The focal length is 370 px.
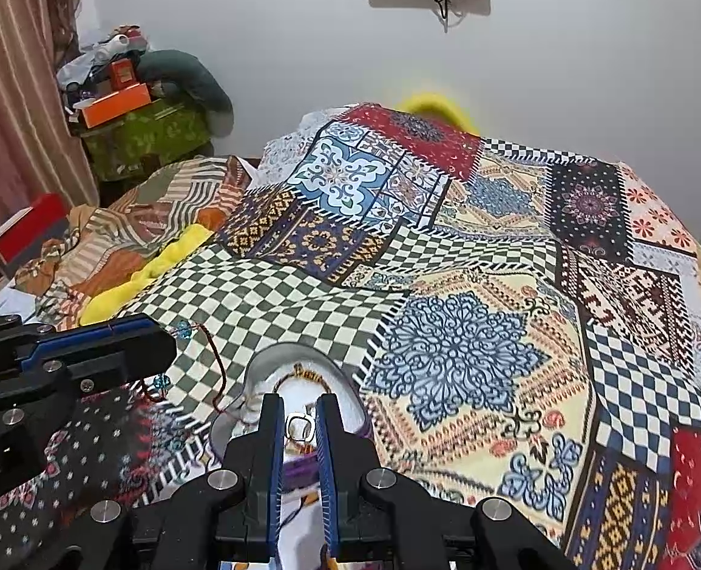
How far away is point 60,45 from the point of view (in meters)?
1.198

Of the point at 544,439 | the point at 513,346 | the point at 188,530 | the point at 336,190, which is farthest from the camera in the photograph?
the point at 336,190

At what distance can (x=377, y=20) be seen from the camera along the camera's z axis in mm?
1088

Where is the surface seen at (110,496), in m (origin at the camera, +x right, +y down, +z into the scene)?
(-0.160, 0.145, 0.187)

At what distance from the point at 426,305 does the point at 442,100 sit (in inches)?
45.84

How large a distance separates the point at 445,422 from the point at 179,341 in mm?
230

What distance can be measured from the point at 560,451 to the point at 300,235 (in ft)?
1.220

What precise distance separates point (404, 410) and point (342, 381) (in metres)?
0.049

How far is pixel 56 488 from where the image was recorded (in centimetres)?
19.1

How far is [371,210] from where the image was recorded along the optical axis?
1.624 ft

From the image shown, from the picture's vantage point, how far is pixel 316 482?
208mm

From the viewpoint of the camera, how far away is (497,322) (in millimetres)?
290

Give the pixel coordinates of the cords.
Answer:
[224, 374]

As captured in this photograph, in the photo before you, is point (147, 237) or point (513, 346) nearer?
point (513, 346)

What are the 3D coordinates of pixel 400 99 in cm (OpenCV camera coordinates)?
(20.7, -68.6, 127.1)

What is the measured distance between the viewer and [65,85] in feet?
3.857

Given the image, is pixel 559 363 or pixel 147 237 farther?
pixel 147 237

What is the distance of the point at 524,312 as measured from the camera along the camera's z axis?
0.959 ft
